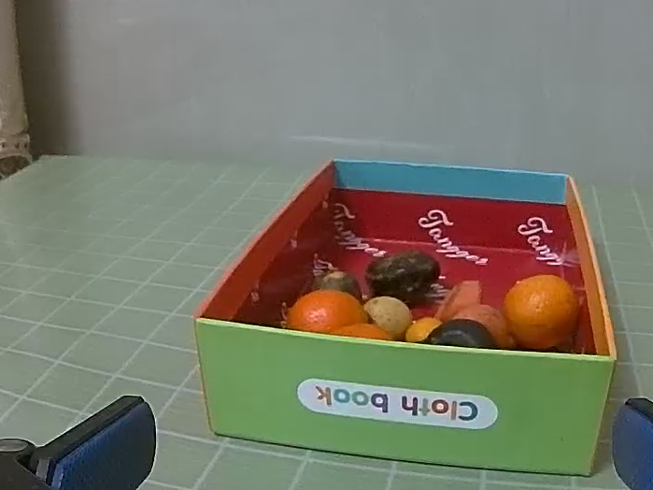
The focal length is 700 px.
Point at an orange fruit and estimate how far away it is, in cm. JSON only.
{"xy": [321, 309], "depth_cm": 32.6}
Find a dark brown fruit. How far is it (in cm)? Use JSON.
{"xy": [404, 275], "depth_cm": 38.6}
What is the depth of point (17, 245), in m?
0.478
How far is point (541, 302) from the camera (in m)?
0.341
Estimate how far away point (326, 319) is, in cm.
32.1
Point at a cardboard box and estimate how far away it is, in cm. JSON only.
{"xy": [514, 410], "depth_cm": 25.6}
